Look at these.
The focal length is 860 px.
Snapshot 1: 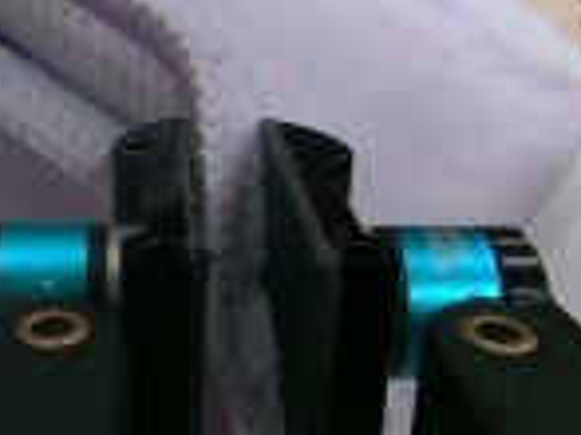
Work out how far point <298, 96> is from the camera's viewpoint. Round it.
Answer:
0.30 m
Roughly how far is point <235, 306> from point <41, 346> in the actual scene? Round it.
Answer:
0.03 m
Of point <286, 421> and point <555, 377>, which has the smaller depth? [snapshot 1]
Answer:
Point <555, 377>
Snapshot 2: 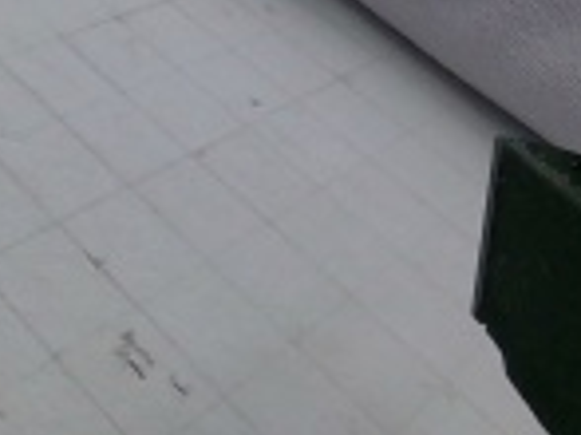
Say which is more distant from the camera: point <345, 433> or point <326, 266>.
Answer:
Point <326, 266>
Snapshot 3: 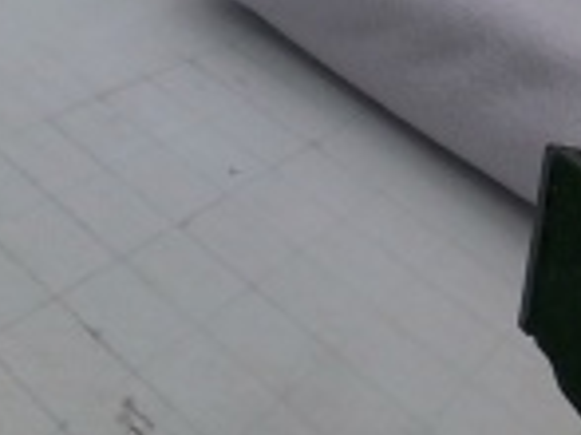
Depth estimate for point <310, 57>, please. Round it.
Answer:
0.29 m
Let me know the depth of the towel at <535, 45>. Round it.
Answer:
0.25 m
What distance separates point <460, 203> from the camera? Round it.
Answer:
0.25 m
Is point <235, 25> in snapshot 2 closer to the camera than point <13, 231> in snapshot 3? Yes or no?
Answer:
No
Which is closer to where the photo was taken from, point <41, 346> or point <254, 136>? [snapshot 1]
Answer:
Point <41, 346>
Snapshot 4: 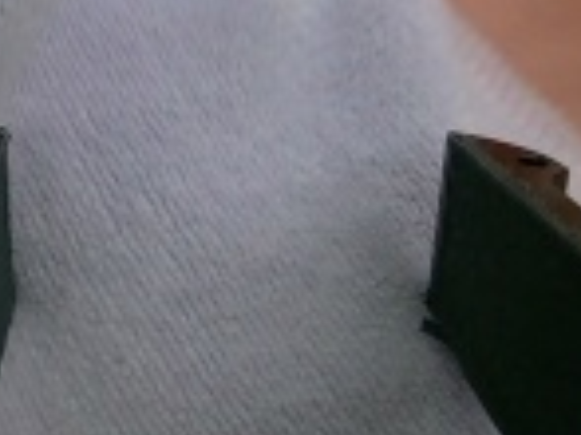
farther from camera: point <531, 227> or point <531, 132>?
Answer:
Point <531, 132>
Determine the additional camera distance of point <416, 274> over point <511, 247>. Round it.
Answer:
0.04 m
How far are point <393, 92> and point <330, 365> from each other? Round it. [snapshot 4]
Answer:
0.05 m
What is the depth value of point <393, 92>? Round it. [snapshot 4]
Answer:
0.15 m
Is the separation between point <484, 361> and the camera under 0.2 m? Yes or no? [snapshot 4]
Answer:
Yes
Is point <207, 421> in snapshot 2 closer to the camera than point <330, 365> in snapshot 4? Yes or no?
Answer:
No
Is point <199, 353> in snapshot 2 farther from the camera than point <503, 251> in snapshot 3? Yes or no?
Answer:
No
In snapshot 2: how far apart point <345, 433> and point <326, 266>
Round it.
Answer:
0.04 m
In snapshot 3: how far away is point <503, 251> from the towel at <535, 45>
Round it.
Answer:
0.06 m
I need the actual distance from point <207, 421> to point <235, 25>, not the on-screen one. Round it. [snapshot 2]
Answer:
0.12 m
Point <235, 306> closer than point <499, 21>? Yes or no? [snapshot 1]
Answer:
Yes
